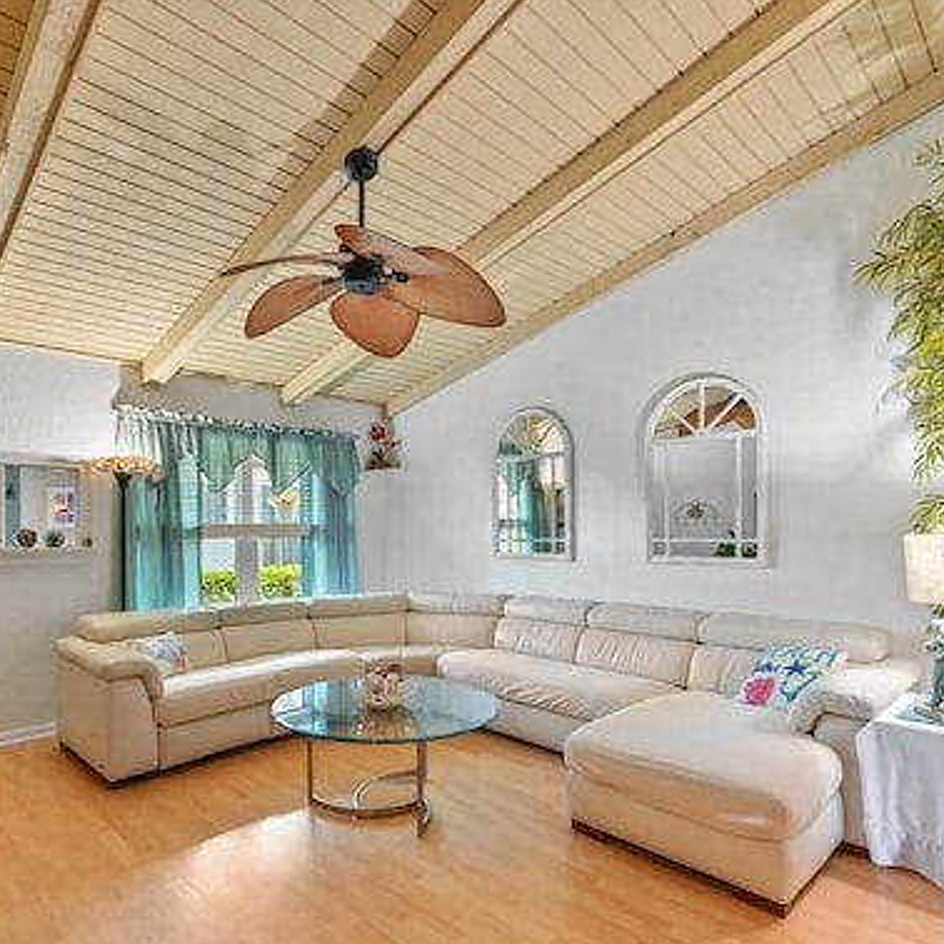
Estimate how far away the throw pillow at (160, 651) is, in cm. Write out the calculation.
Edges: (132, 648), (185, 648)
Actual size ~ 30.5 cm
Size in the image = 185 - 132 = 53 px
Focal length ~ 640 px
Distance = focal length * actual size / size in the image = 640 * 30.5 / 53 = 368.3 cm
